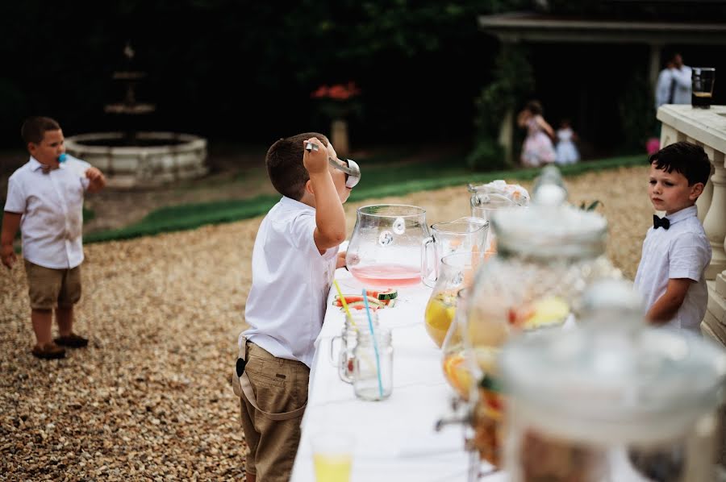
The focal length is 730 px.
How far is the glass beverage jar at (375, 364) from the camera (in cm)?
182.1
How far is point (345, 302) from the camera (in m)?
1.965
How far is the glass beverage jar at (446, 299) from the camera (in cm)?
208.0
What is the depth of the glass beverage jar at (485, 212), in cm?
286.1
